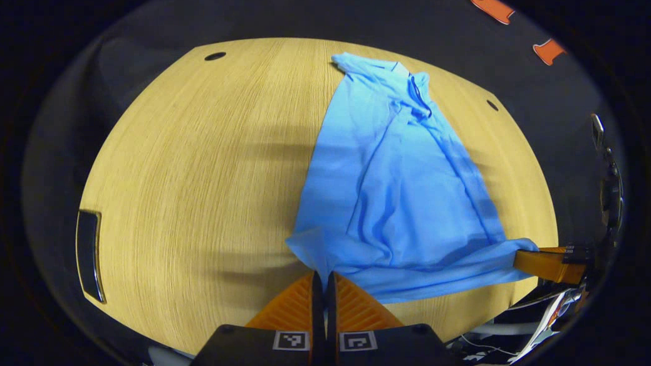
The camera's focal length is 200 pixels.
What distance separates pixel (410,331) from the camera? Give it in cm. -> 5.9
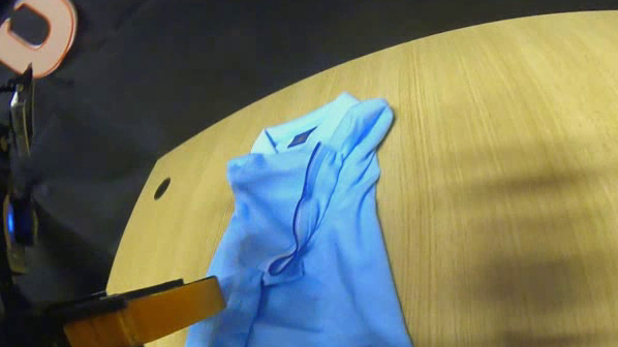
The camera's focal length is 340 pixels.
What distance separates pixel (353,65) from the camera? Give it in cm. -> 54.3
